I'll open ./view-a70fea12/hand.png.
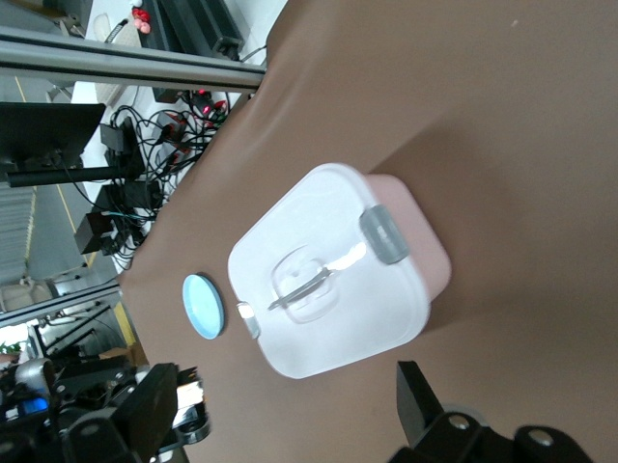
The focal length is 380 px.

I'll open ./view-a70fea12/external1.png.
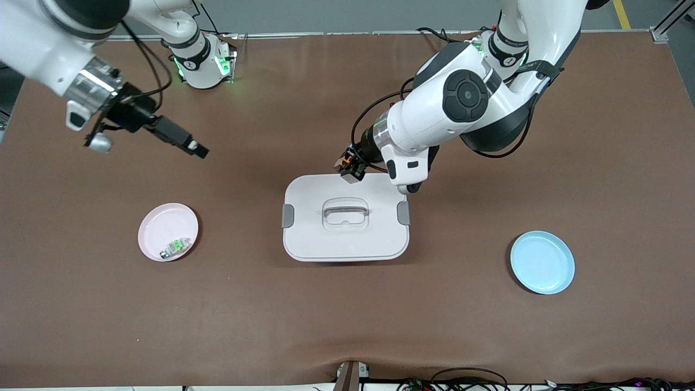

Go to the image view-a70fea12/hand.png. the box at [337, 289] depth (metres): 0.480
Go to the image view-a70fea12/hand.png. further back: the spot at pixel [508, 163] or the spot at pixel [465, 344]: spot at pixel [465, 344]
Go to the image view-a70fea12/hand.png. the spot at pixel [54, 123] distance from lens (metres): 0.920
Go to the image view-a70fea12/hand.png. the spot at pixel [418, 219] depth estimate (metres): 0.507
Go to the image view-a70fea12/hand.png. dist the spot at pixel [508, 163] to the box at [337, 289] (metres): 0.261
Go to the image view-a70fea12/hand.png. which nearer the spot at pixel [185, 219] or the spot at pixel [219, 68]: spot at pixel [219, 68]
